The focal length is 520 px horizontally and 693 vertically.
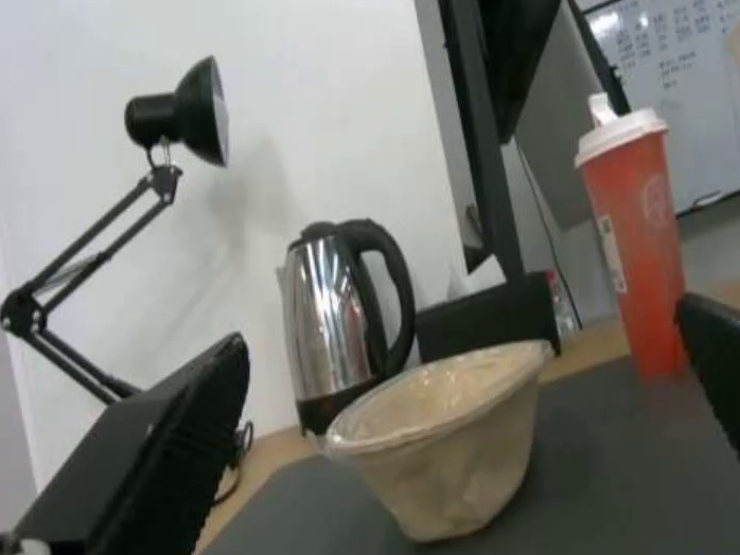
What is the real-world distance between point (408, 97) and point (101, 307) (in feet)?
2.08

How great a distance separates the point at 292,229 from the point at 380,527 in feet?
1.99

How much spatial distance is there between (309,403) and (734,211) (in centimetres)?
297.6

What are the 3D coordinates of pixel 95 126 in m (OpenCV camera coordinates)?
(-0.495, -0.207, 0.987)

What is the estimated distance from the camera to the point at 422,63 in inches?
34.78

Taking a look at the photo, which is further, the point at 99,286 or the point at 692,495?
the point at 99,286

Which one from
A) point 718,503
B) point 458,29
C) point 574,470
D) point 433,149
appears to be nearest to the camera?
point 718,503

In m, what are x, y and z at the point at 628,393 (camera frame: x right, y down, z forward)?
(0.243, 0.082, 0.462)

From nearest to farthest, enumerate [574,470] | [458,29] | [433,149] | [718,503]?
[718,503]
[574,470]
[433,149]
[458,29]

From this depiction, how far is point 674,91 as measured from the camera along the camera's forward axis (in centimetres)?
241.7

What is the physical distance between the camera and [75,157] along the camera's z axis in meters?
1.00

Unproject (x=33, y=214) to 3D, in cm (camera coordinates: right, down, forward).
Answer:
(-61.9, -8.7, 101.2)

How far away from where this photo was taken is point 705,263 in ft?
9.26

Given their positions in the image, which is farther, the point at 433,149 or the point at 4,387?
the point at 4,387

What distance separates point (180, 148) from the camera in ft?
3.16

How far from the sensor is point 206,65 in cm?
75.0

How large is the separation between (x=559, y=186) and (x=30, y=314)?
1.78 metres

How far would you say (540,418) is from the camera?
0.49 metres

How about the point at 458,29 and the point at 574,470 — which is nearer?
the point at 574,470

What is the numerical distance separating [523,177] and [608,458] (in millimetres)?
2640

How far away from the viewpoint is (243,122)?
3.089ft

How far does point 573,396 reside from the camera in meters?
0.52
